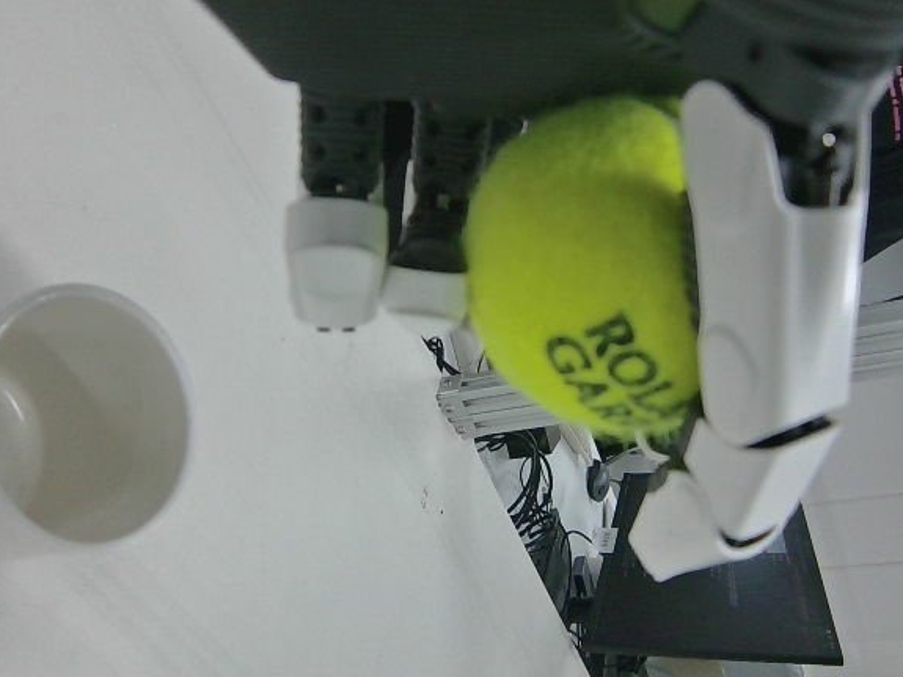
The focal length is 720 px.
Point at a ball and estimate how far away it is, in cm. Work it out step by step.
Pixel: (577, 233)
Endpoints: (567, 107), (592, 430)
Apparent span = √((592 − 567)² + (430 − 107)²) = 324 px
Real span ≈ 4.8 cm
Distance = focal length × real span / apparent span = 720 × 4.8 / 324 = 10.7 cm
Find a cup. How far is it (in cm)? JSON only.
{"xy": [79, 390], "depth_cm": 32.2}
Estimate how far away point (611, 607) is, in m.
0.98
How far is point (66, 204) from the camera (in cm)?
36.5
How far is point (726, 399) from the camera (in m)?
0.09
